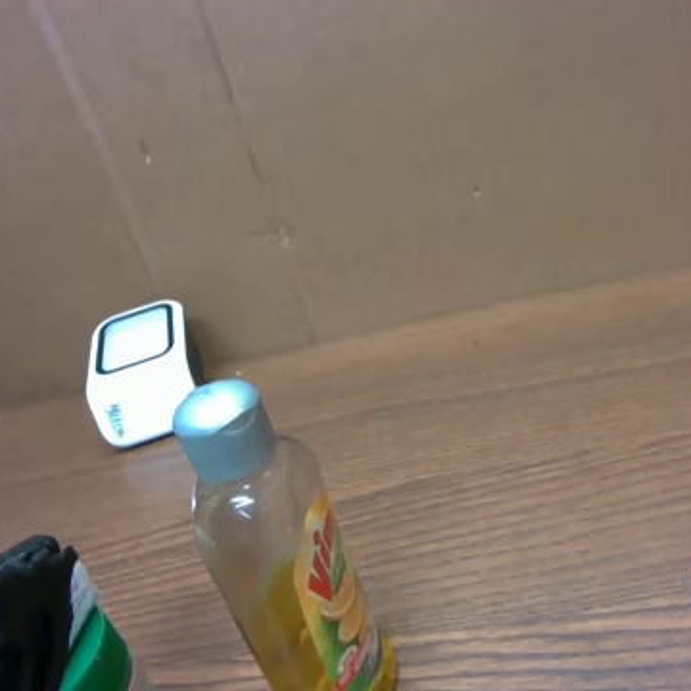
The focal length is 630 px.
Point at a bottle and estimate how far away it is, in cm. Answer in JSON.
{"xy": [279, 563], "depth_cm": 22.2}
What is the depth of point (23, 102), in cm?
56.9
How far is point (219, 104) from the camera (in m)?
0.56
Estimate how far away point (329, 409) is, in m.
0.53
